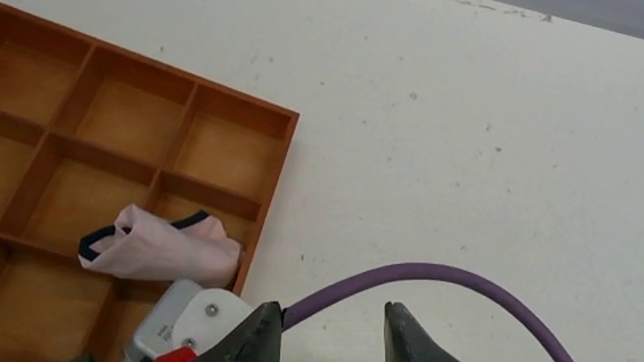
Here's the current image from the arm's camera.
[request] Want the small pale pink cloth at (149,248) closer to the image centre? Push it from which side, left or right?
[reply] left
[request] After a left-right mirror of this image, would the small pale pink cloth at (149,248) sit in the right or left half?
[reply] right
